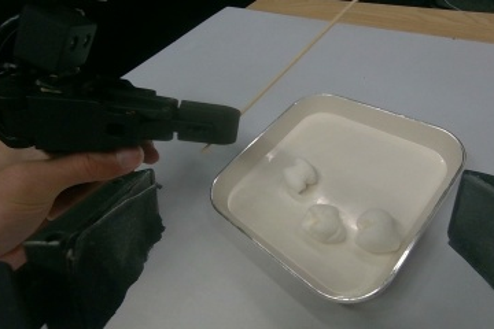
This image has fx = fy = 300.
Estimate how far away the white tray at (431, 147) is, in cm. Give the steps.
True size ≈ 14.9 cm
Opposite edges: (278, 262), (392, 112)
Size in pixels = √((392 - 278)² + (262 - 112)²) = 188 px
Depth = focal length · true size / size in pixels = 300 · 14.9 / 188 = 23.8 cm
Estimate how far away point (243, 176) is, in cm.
26.1
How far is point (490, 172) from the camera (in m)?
0.207
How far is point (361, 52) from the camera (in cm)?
34.3
